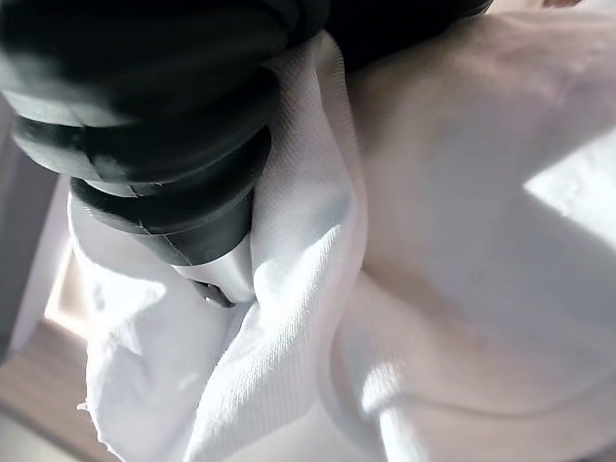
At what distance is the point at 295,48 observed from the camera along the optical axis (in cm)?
6.5

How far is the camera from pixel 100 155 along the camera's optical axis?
54 mm

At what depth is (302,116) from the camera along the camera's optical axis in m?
0.06

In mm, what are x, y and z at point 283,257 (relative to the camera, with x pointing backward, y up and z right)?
(-69, -6, -6)

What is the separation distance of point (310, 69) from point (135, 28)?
0.03 m

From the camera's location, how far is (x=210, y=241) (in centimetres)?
6.7

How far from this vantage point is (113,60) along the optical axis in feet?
0.15

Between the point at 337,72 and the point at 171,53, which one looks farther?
the point at 337,72

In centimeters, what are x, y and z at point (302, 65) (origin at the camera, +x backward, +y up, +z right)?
(-6.4, 3.3, -0.1)

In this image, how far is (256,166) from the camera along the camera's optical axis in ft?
0.20

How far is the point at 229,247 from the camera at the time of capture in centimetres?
7.1

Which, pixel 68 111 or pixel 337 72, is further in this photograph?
pixel 337 72

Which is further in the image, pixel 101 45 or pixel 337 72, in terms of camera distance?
pixel 337 72

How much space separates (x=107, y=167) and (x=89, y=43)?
0.02 metres

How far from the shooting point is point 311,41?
6.5 centimetres

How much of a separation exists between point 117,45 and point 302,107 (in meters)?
0.03
